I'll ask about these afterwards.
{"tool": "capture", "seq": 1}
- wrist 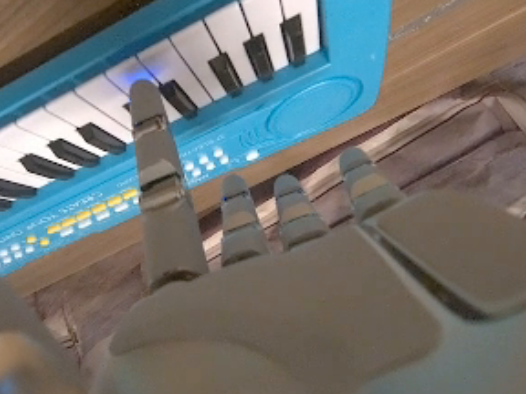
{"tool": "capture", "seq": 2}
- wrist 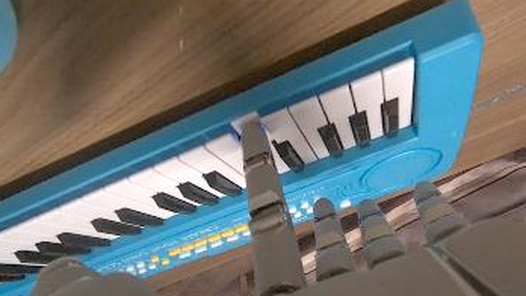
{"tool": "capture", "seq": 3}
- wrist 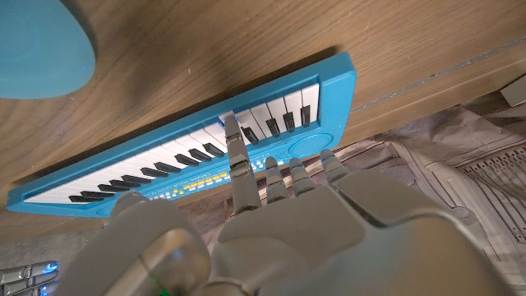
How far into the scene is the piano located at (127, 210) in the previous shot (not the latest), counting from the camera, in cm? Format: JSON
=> {"value_cm": 22.9}
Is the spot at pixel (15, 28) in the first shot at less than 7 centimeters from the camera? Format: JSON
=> {"value": false}
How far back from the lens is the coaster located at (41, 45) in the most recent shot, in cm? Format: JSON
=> {"value_cm": 9.7}
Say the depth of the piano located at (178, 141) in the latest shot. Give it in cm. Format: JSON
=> {"value_cm": 18.5}
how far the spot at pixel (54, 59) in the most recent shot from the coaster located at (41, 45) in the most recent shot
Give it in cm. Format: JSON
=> {"value_cm": 0.7}
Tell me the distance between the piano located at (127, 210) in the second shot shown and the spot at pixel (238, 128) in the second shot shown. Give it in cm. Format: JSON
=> {"value_cm": 10.0}
